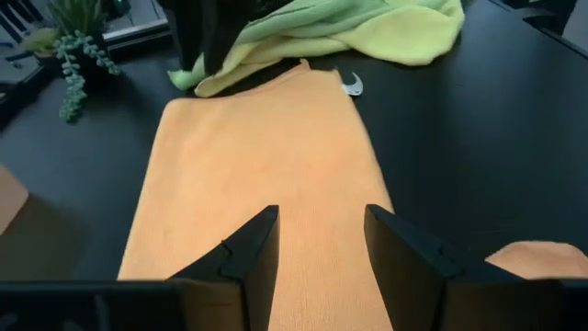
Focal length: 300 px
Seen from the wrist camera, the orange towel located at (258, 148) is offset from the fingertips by 2 in to the left.
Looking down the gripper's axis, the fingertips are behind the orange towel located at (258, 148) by 7 in.
